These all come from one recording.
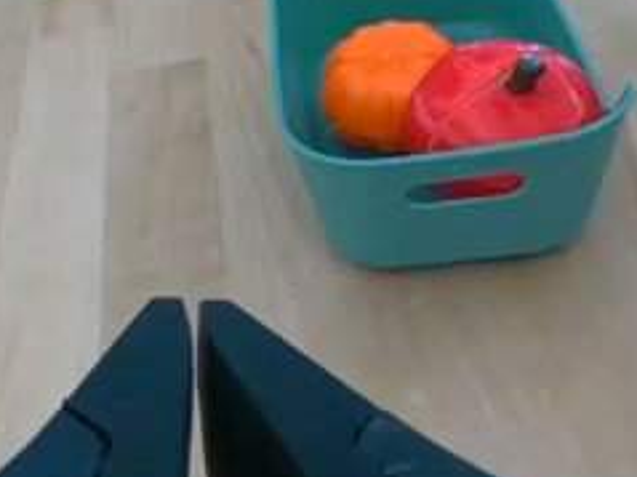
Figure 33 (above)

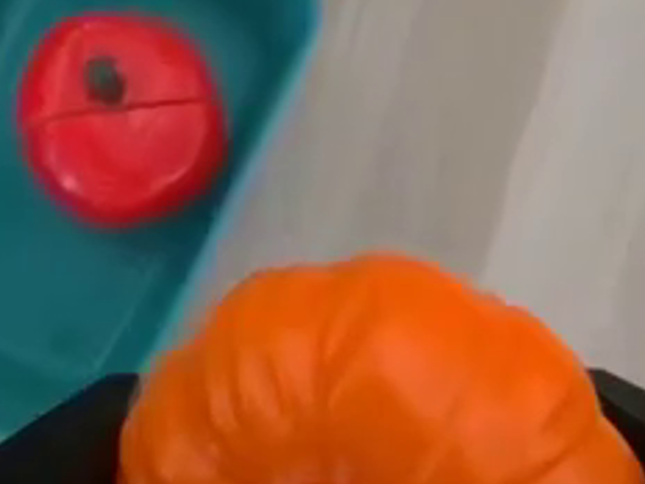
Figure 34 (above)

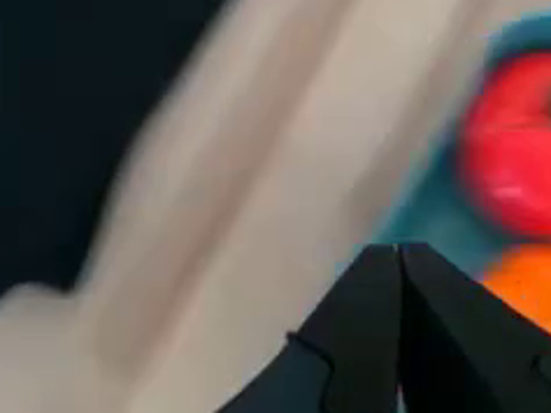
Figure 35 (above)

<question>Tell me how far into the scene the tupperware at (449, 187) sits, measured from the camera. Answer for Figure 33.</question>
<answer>10.6 inches</answer>
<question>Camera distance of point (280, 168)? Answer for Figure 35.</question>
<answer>12.1 inches</answer>
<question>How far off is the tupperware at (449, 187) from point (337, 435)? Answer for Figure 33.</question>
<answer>8.0 inches</answer>
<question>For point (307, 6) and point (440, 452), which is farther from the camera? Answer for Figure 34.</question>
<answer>point (307, 6)</answer>
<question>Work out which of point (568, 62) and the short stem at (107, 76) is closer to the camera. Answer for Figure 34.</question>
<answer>the short stem at (107, 76)</answer>
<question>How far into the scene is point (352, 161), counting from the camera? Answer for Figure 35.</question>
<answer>12.0 inches</answer>
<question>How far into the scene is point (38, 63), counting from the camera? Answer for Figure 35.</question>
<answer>12.3 inches</answer>
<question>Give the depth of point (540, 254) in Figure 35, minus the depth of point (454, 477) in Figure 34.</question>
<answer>6.9 inches</answer>
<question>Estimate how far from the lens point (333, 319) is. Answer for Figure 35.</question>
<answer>3.1 inches</answer>
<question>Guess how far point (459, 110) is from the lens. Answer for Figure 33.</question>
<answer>10.7 inches</answer>
